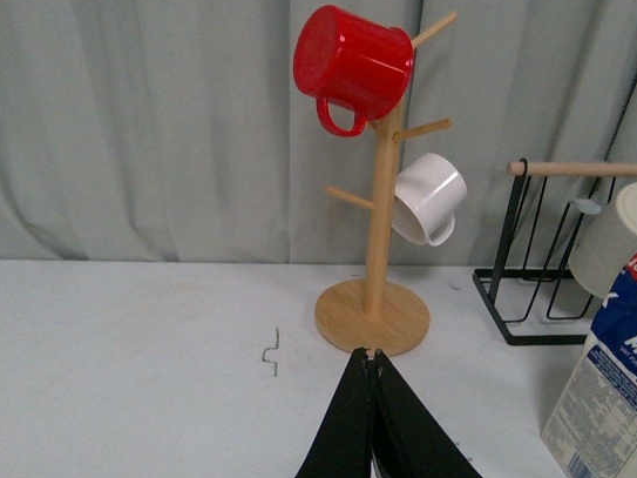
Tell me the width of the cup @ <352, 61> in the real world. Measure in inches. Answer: about 3.5 inches
